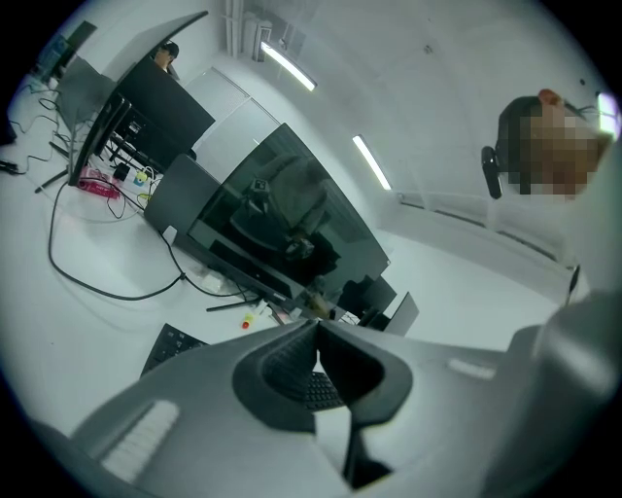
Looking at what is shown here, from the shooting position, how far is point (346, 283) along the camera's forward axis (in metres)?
0.532

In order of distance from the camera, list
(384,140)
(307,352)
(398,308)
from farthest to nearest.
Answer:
(384,140), (398,308), (307,352)

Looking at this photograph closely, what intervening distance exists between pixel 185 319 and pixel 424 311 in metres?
2.920

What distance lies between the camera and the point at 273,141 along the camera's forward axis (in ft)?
0.951

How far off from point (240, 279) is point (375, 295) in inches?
41.99

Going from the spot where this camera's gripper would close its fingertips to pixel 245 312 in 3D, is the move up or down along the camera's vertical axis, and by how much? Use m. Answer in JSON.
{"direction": "down", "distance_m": 0.149}

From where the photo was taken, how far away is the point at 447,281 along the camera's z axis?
202.1 centimetres

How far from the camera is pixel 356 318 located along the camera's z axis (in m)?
1.106

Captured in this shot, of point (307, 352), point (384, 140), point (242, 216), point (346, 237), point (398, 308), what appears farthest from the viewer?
point (384, 140)

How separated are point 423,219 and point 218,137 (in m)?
4.751

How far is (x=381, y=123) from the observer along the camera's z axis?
214.0cm

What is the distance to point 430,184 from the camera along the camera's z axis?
249.9cm

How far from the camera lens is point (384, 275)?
2908 mm

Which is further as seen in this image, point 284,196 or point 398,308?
point 398,308

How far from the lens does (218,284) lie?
38.3 centimetres

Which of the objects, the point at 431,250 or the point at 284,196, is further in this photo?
the point at 431,250

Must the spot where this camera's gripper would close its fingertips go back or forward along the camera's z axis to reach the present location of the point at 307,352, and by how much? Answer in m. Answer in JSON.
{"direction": "back", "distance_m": 0.018}

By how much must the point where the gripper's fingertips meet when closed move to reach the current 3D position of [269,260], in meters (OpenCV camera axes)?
(-0.127, -0.022, 0.278)

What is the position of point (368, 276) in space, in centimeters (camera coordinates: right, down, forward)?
(22.6, 11.5, 57.0)

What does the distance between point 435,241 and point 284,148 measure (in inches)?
139.01

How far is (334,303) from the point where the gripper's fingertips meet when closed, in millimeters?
475

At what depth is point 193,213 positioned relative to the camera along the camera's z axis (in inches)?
14.55

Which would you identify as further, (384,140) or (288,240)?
(384,140)

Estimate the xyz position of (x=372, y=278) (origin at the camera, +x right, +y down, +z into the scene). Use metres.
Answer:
(0.249, 0.127, 0.585)

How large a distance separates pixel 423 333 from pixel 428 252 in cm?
161.3

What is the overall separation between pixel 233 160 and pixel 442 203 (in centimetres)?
461.7

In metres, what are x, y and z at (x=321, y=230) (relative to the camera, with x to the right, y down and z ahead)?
(0.022, -0.054, 0.415)
